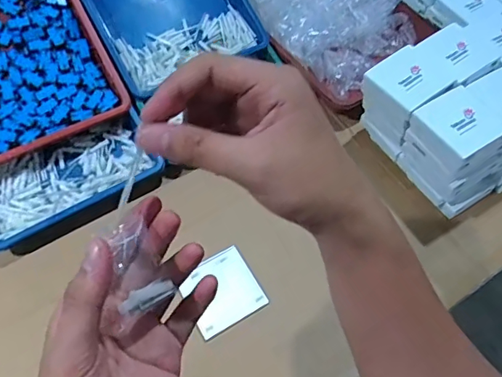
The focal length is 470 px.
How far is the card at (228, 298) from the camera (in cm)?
57.8
